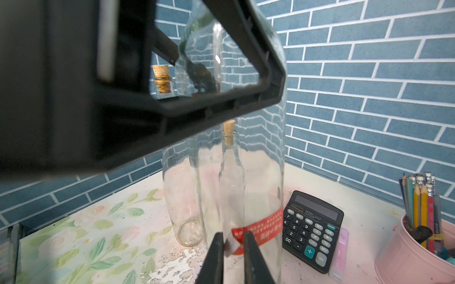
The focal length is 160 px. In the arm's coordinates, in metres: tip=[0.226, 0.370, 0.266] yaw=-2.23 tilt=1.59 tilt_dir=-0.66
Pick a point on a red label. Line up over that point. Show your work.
Red label: pixel (266, 229)
Spot straight below the gripper: below the picture
Offset right in the picture ≈ 0.022 m
Offset up in the picture ≈ 0.007 m
Picture right, in the arm's axes = (cos(yaw), sin(yaw)) = (cos(-2.23), sin(-2.23)) = (-0.612, -0.790)
Picture up, in the arm's axes = (-sin(yaw), cos(yaw)) = (0.790, -0.612)
Move = offset right × picture right + offset up × picture up = 0.022 × (-0.612, -0.790) + 0.007 × (0.790, -0.612) = (-0.008, -0.022) m
Goal = tip + move = (0.226, 0.370) + (-0.008, -0.022) = (0.218, 0.348) m
Length of the move = √((-0.008)² + (-0.022)²) = 0.023 m
Already lined up (within 0.02 m)? 0.023 ≥ 0.02, so no
